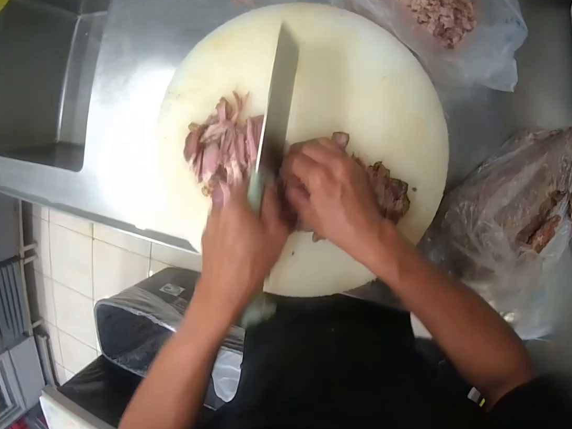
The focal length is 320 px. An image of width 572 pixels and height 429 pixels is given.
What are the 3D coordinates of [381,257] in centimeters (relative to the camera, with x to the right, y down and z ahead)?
(9.3, 4.1, 29.9)

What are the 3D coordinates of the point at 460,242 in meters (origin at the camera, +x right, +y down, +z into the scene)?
(0.227, 0.032, 0.371)

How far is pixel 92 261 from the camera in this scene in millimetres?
1468

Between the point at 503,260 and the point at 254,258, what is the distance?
31.3 centimetres

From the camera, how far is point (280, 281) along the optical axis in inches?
15.91

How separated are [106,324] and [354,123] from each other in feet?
3.734

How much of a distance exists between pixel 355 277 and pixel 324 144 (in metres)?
0.173

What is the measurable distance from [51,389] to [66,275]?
99.5cm

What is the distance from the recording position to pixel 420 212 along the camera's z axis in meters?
0.359

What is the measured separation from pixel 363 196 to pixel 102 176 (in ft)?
1.535

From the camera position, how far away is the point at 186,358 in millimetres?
268

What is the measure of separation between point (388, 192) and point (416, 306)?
125 mm

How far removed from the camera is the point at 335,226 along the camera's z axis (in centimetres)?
30.8

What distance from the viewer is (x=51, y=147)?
869 mm

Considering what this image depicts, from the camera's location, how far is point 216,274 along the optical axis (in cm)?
28.7

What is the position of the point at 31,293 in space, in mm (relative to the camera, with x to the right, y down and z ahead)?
(-1580, 480, 1489)

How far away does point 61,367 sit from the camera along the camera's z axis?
168.4 centimetres

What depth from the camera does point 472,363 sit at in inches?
9.68
